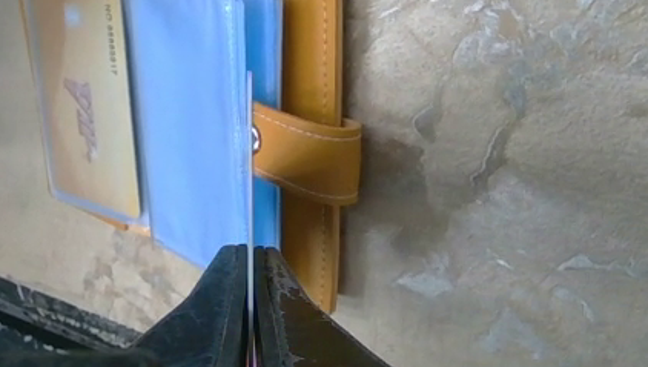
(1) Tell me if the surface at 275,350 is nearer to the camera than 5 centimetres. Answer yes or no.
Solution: No
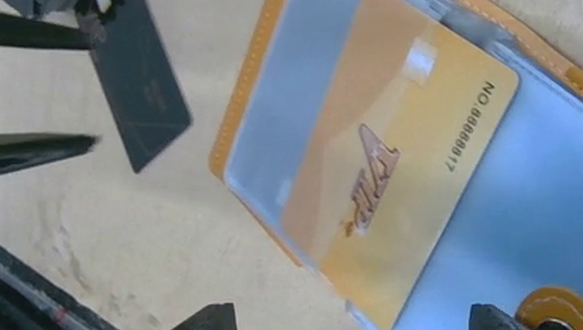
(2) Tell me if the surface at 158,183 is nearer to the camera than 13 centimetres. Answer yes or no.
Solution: No
